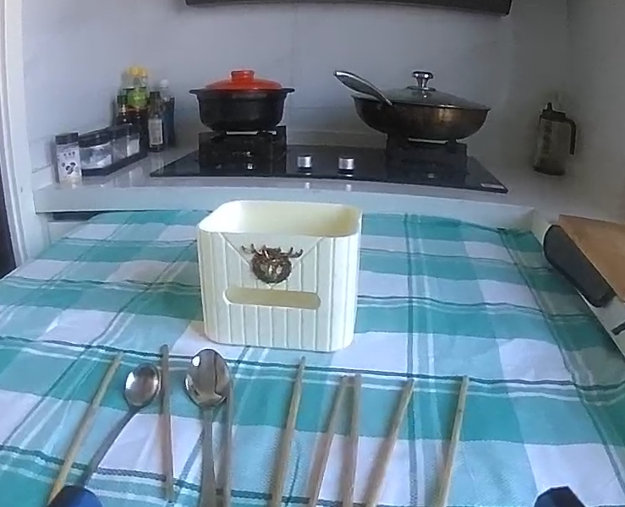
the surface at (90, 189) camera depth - 1.016 m.
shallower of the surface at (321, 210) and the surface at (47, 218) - The surface at (321, 210).
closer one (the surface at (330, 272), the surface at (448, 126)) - The surface at (330, 272).
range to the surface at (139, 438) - 0.392 m.
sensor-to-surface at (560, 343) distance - 0.548 m.
